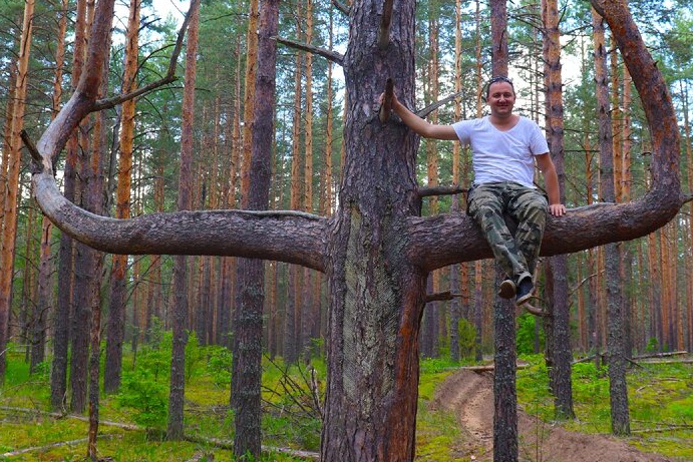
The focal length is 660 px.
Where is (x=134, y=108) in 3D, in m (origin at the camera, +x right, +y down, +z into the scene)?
(-3.78, -2.18, 11.44)

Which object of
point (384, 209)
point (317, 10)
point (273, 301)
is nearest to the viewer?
point (384, 209)

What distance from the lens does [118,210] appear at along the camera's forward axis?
33.5ft

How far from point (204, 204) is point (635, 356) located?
18.5 metres

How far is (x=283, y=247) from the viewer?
485cm

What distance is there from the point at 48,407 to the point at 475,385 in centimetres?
1162

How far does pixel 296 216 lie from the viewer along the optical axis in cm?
494

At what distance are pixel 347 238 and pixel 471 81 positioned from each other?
83.1ft

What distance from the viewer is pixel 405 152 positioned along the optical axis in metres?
4.73

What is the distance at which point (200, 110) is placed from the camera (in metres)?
29.8

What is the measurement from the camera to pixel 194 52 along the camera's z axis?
43.7ft

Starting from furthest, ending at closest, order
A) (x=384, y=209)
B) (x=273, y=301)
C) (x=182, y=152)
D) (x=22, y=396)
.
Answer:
(x=273, y=301)
(x=22, y=396)
(x=182, y=152)
(x=384, y=209)

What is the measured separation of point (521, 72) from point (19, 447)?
23.6 meters

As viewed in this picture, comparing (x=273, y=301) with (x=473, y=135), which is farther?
(x=273, y=301)

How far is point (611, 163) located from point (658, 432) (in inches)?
187

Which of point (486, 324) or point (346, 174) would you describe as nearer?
point (346, 174)

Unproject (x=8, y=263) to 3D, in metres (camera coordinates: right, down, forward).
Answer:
(-9.78, 0.93, 18.48)

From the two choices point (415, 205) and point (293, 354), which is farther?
point (293, 354)

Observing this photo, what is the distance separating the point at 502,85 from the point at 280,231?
1868mm

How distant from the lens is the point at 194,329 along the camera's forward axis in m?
32.8

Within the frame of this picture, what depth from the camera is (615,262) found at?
473 inches

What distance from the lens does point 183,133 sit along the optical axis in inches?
477

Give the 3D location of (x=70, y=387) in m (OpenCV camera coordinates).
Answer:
(-6.86, 3.88, 16.20)
